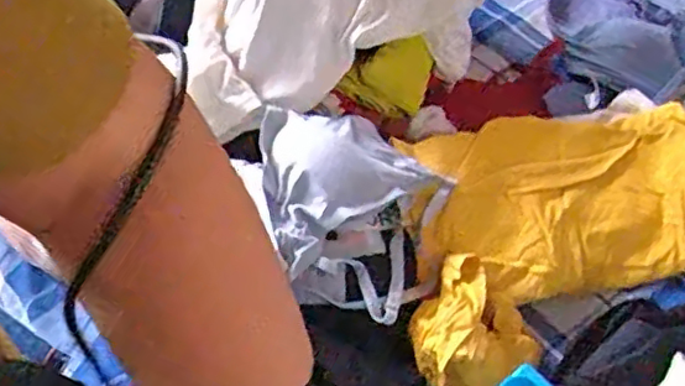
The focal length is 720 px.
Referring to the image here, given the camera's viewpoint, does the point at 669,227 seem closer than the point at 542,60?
Yes

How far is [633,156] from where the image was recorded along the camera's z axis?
28.65 inches

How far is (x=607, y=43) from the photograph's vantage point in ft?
2.87

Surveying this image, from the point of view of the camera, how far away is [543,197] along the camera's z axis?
2.301 feet

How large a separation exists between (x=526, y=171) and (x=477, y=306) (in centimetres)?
16.9

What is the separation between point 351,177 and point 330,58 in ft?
0.43

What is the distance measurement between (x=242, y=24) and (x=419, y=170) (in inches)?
9.37

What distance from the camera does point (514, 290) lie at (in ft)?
2.16

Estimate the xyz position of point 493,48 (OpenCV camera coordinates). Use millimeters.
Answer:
(192, -182, 903)

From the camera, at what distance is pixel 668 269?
675 mm

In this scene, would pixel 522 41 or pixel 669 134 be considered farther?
pixel 522 41

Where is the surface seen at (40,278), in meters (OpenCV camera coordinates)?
(-0.122, 0.035, 0.301)

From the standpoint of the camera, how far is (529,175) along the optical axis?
0.72m

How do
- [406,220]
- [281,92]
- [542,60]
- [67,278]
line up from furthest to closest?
[542,60] → [281,92] → [406,220] → [67,278]

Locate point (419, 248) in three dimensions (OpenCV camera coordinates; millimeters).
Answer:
(73, 52, 674)

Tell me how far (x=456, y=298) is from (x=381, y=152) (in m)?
0.16

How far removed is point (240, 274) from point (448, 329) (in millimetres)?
336

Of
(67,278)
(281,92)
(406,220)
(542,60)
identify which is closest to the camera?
(67,278)

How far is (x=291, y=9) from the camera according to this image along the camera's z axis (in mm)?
715

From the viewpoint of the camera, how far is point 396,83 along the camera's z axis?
736mm

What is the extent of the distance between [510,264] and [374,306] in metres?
0.14

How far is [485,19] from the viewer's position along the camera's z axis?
3.162ft

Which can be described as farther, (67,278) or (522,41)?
(522,41)
